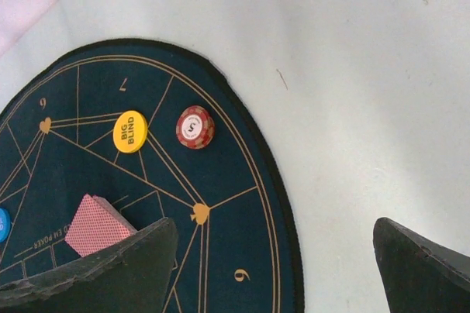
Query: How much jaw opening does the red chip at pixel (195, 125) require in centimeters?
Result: 4.1 cm
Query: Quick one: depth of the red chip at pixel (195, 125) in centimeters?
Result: 34.2 cm
